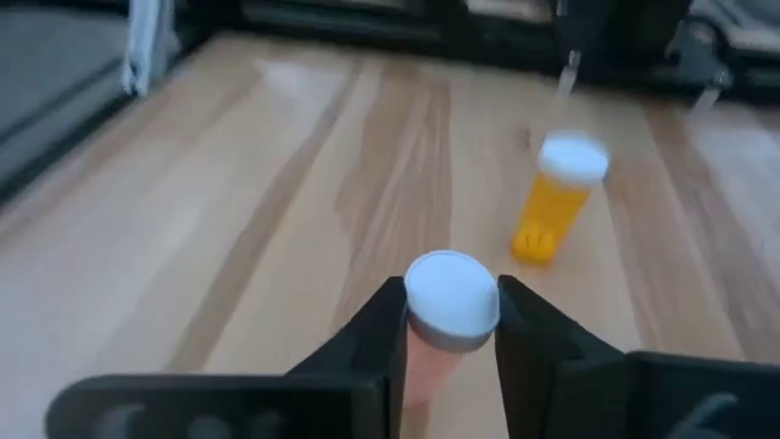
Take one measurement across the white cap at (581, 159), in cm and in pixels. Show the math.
Actual span ≈ 2.6 cm
Opposite edges: (541, 146), (606, 168)
Span in the image = √((606 − 541)² + (168 − 146)²) = 69 px
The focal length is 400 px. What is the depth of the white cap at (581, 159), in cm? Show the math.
Depth = focal length × actual span / span in the image = 400 × 2.6 / 69 = 15.1 cm
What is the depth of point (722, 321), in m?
0.18
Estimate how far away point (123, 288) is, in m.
0.18
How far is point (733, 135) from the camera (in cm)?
28.4
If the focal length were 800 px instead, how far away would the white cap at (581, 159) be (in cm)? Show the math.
Depth = focal length × actual span / span in the image = 800 × 2.6 / 69 = 30.1 cm
